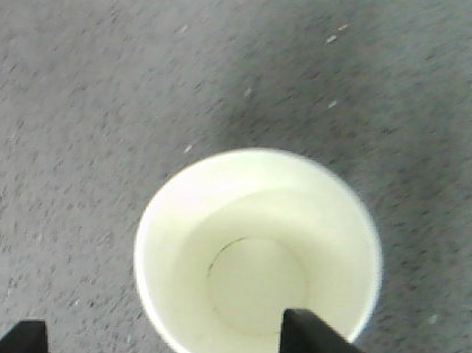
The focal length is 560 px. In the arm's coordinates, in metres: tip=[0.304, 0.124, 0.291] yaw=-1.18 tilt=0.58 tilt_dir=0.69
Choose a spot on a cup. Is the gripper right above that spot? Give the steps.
Cup: at (255, 234)
Going straight down, the gripper lands at: (223, 325)
Error right in the image ~ 0.019 m
Error up in the image ~ 0.051 m
Image right, in the arm's axes = (cos(yaw), sin(yaw)) = (cos(-1.18), sin(-1.18)) = (0.381, -0.925)
Image up, in the arm's axes = (-sin(yaw), cos(yaw)) = (0.925, 0.381)
Move = error right * image right + error up * image up = 0.019 * (0.381, -0.925) + 0.051 * (0.925, 0.381) = (0.054, 0.002) m
New position = tip + move = (0.304, 0.124) + (0.054, 0.002) = (0.358, 0.126) m
Distance to move = sqrt(0.054**2 + 0.002**2) = 0.054 m
Lined up (within 0.02 m)? 0.054 >= 0.02, so no
